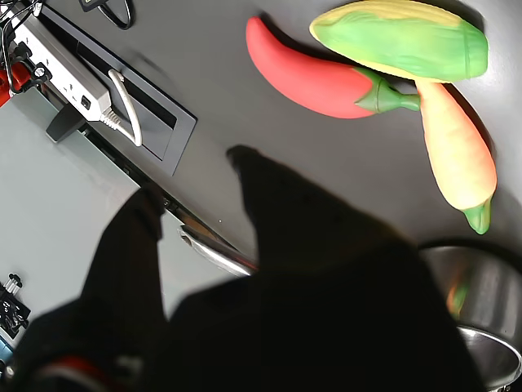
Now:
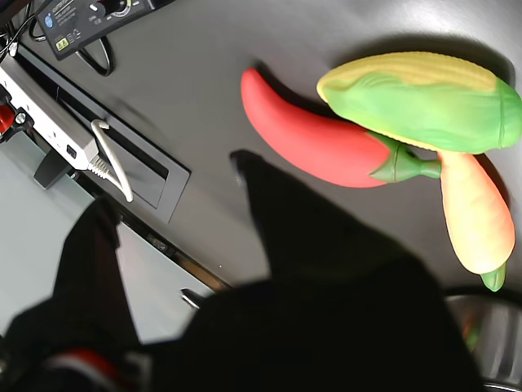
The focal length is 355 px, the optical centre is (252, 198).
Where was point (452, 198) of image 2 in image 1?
[431, 129]
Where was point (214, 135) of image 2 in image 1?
[220, 81]
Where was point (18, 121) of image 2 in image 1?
[37, 74]
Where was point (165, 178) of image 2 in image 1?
[172, 127]
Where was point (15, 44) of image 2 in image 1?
[39, 4]
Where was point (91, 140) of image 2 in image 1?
[106, 92]
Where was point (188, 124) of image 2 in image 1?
[197, 72]
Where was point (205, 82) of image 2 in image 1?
[215, 31]
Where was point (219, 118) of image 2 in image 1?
[226, 64]
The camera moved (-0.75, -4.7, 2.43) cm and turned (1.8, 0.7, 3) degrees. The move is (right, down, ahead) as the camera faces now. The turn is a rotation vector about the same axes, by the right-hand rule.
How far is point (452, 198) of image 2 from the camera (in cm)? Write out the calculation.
In image 1: (431, 129)
Lens distortion: too large to triangulate
Depth ≈ 19.3 cm
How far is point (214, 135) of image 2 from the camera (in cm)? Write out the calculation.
In image 1: (220, 81)
Lens distortion: too large to triangulate
Depth ≈ 31.1 cm
